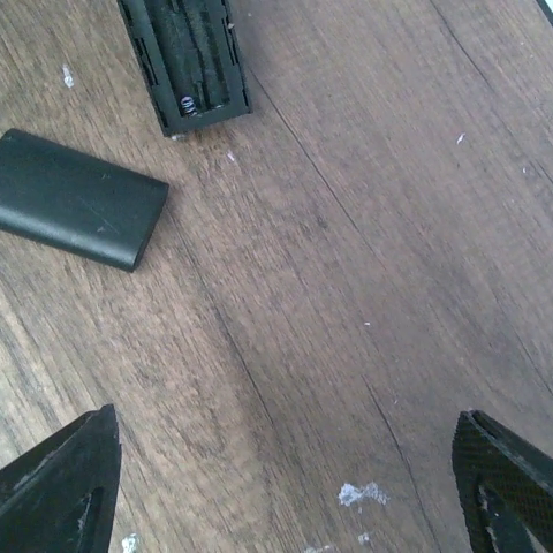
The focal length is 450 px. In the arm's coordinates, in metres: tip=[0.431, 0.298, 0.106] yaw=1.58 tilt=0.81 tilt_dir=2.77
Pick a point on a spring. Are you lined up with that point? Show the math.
Spring: pixel (188, 104)
Where the gripper would land if lowered vertically: (222, 428)
Gap right in the image: about -0.026 m
Gap up in the image: about 0.126 m
Image right, in the arm's axes = (cos(yaw), sin(yaw)) = (cos(1.58), sin(1.58)) = (-0.009, 1.000)
Image up, in the arm's axes = (-sin(yaw), cos(yaw)) = (-1.000, -0.009)
Move = gap right * image right + gap up * image up = -0.026 * (-0.009, 1.000) + 0.126 * (-1.000, -0.009) = (-0.126, -0.027) m
Goal = tip + move = (0.431, 0.298) + (-0.126, -0.027) = (0.305, 0.271) m
Length of the move = sqrt((-0.126)^2 + (-0.027)^2) = 0.129 m
Lined up (within 0.02 m)? 0.129 >= 0.02, so no
